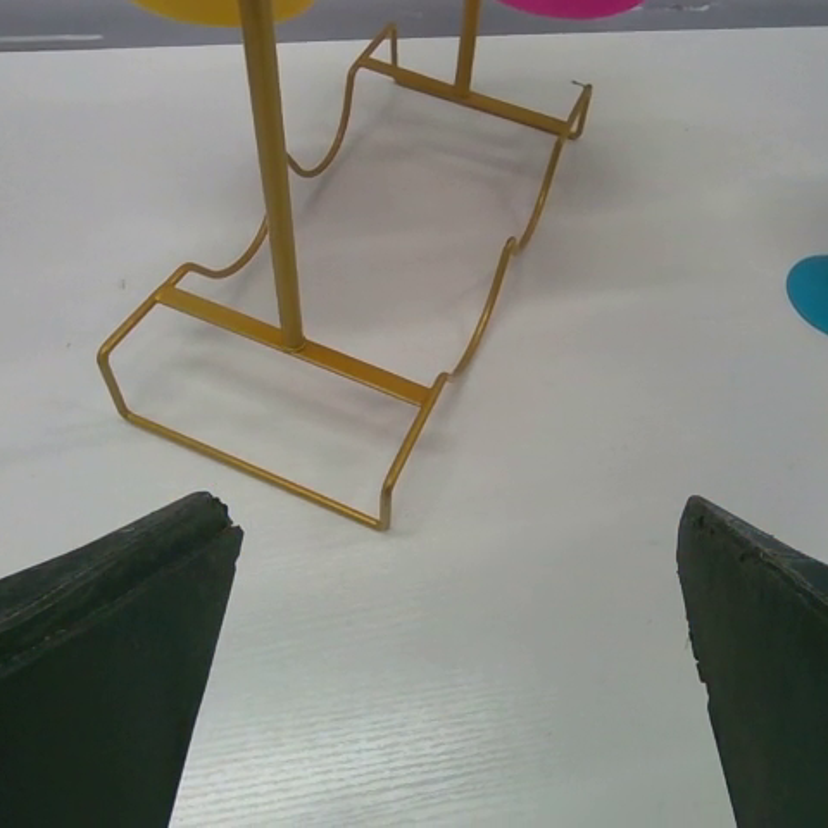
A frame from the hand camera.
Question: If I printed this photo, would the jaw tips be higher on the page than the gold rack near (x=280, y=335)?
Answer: No.

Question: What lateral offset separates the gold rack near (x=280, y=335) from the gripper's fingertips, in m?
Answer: Left by 0.093 meters.

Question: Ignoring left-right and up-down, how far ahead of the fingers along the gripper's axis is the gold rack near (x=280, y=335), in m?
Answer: Approx. 0.181 meters.

